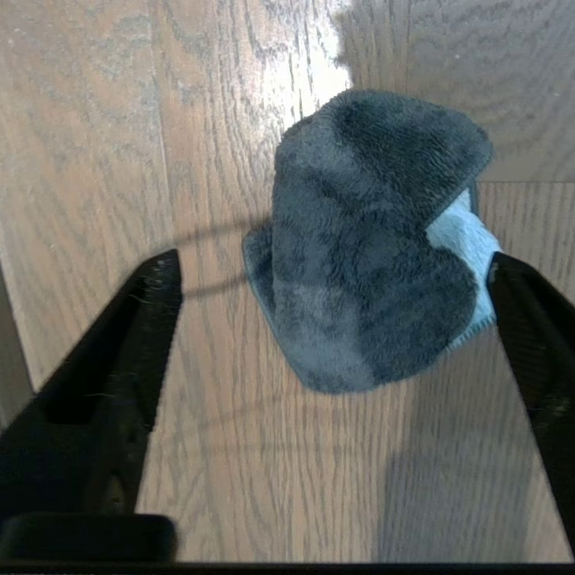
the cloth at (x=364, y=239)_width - 0.128 m
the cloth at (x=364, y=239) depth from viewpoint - 0.243 m
